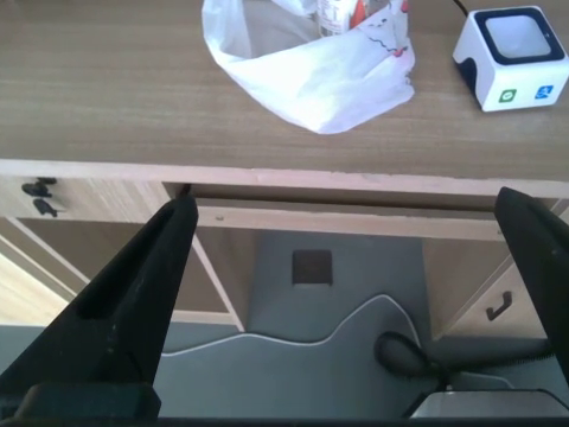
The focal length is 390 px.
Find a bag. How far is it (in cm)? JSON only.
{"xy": [320, 83], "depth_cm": 38.4}
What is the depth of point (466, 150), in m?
0.43
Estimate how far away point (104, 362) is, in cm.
7.3
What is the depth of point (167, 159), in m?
0.42
